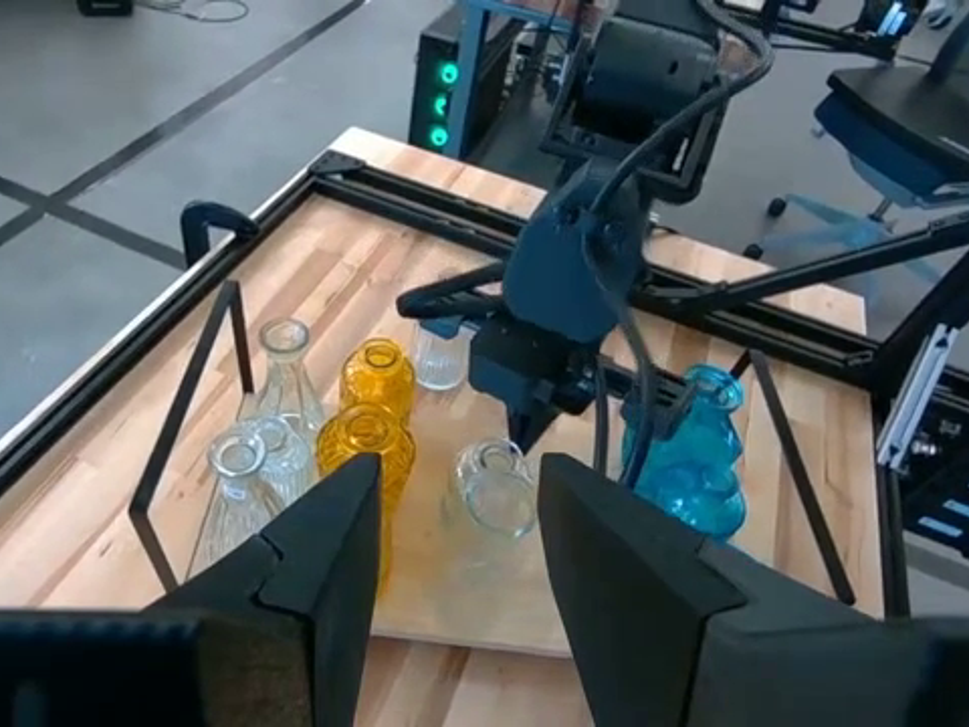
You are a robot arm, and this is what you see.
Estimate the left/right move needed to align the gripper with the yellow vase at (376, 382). Roughly 3.8cm to the left.
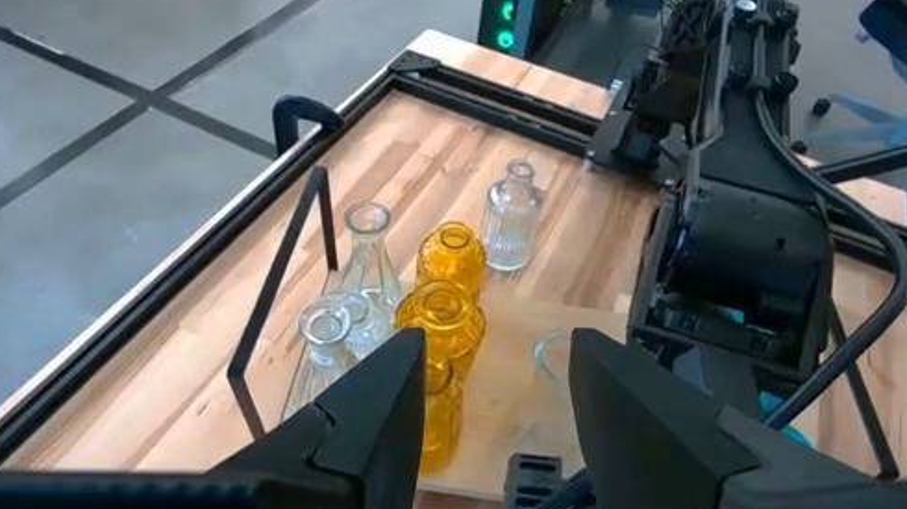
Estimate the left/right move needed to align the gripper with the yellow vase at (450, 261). Roughly 1.3cm to the left.
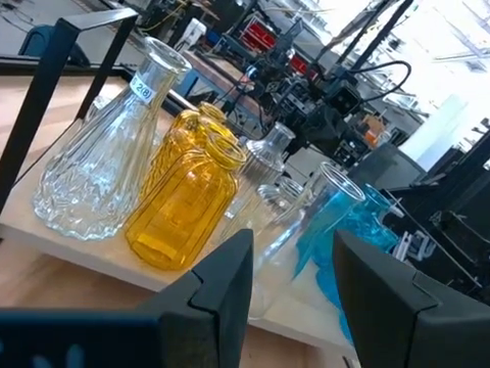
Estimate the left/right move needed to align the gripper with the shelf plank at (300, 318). Roughly 2.3cm to the right.
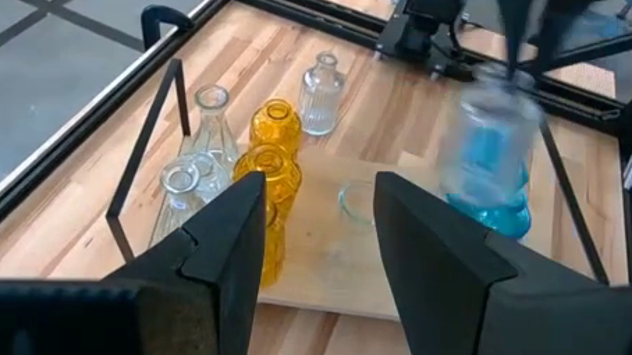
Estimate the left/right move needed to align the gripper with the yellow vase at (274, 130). Roughly 2.3cm to the left.
